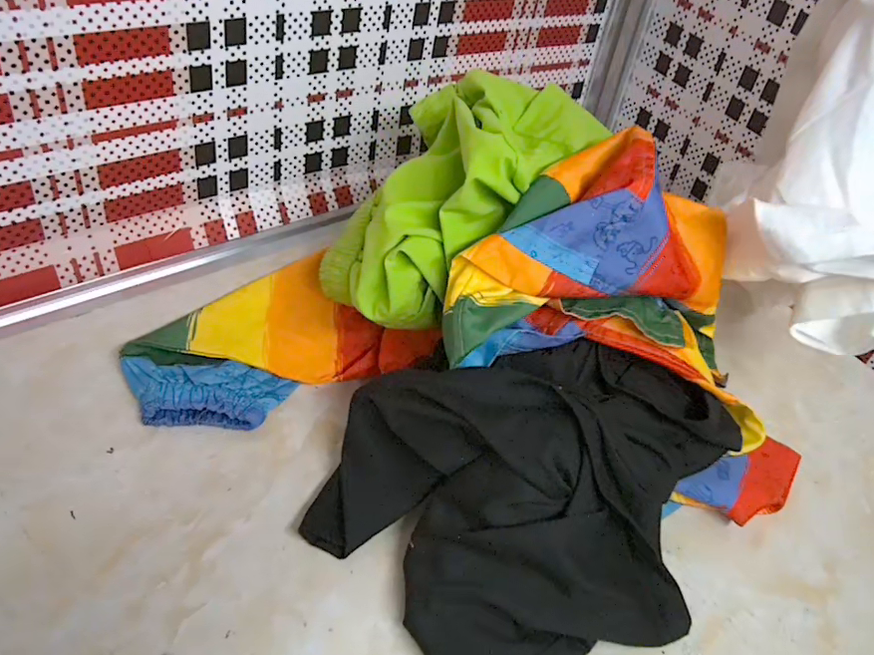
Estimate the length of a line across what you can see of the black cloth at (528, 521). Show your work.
True span ≈ 23.7 cm
Edges: (343, 446), (674, 581)
Span in pixels = √((674 − 343)² + (581 − 446)²) = 357 px
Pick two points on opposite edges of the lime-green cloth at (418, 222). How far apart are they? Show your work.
True span ≈ 22.3 cm
Edges: (344, 303), (539, 91)
Span in pixels = √((539 − 344)² + (303 − 91)²) = 288 px
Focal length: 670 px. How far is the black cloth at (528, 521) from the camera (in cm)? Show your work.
Distance from the camera = focal length × true span / span in pixels = 670 × 23.7 / 357 = 44.5 cm
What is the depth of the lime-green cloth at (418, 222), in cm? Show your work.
Distance from the camera = focal length × true span / span in pixels = 670 × 22.3 / 288 = 51.9 cm
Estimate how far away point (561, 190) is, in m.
0.463
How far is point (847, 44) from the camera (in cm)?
43.7
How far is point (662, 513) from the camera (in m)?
0.469
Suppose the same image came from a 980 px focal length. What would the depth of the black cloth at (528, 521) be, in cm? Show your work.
Distance from the camera = focal length × true span / span in pixels = 980 × 23.7 / 357 = 65.1 cm
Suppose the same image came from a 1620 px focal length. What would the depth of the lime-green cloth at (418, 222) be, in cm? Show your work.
Distance from the camera = focal length × true span / span in pixels = 1620 × 22.3 / 288 = 125.4 cm
